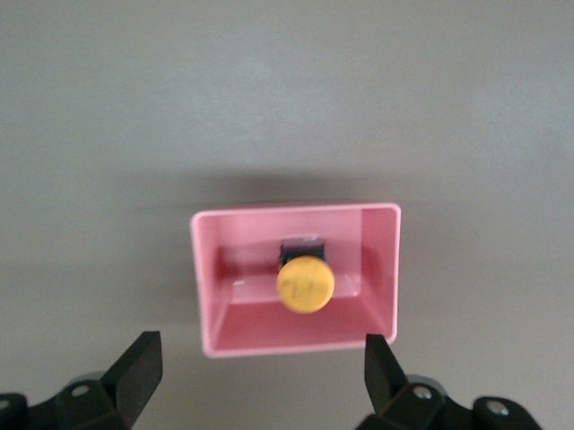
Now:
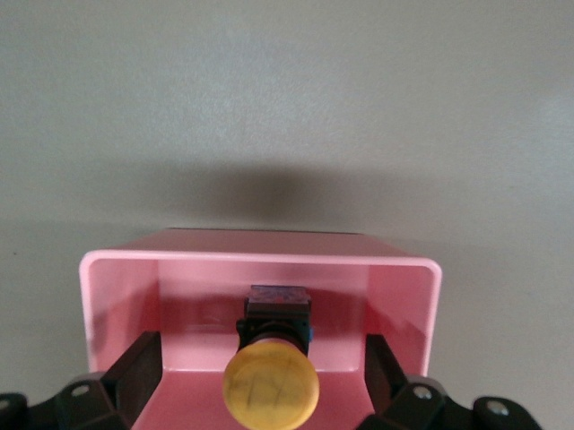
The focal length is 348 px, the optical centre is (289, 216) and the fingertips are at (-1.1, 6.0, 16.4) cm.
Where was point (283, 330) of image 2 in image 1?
[309, 254]
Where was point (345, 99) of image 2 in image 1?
[337, 109]
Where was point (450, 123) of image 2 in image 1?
[409, 119]
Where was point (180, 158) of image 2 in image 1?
[230, 156]
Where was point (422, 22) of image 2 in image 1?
[383, 54]
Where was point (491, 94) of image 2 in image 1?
[435, 97]
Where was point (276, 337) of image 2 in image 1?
[305, 257]
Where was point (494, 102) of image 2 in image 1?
[437, 102]
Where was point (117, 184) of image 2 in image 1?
[191, 177]
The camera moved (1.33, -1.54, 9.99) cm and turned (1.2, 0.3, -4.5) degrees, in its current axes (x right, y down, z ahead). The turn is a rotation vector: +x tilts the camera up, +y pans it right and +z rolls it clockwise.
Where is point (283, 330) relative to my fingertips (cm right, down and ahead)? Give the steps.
Match in image 1: (309, 254)
Lens distortion: small
With the camera's turn undone = (309, 254) rotated by (-1.2, -0.3, 4.5) degrees = (304, 263)
Shift in y = 263 − 330 = -67 px
Pixels from centre = 263 − 216 = 47 px
Depth = (focal length × move down − pixels from centre × move ahead) / shift = (348 × (-1.54) − 47 × 9.99) / (-67) = (-535.92 − 469.53) / (-67) = -1005.45 / (-67) = 15.0 cm
Right of the camera = (x − centre x) × depth / focal length = (283 − 289) × 15.0 / 348 = -0.3 cm
Down from the camera = (y − centre y) × depth / focal length = (330 − 216) × 15.0 / 348 = 4.9 cm
From the fingertips = (right, down, depth) − fingertips = (-0.3, 4.9, 15.0) − (-1.1, 6.0, 16.4) = (0.8, -1.1, -1.4) cm
Is that point where the fingertips would close? maybe
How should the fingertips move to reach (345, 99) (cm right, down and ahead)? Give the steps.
Match in image 1: (337, 109)
Lens distortion: small
With the camera's turn undone = (337, 109) rotated by (-1.2, -0.3, 4.5) degrees = (343, 121)
Shift in y = 121 − 99 = 22 px
Pixels from centre = 121 − 216 = -95 px
Depth = (focal length × move down − pixels from centre × move ahead) / shift = (348 × (-1.54) − (-95) × 9.99) / 22 = (-535.92 − (-949.05)) / 22 = 413.13 / 22 = 18.8 cm
Right of the camera = (x − centre x) × depth / focal length = (345 − 289) × 18.8 / 348 = 3.0 cm
Down from the camera = (y − centre y) × depth / focal length = (99 − 216) × 18.8 / 348 = -6.3 cm
From the fingertips = (right, down, depth) − fingertips = (3.0, -6.3, 18.8) − (-1.1, 6.0, 16.4) = (4.1, -12.3, 2.4) cm
Is that point where the fingertips would close? no
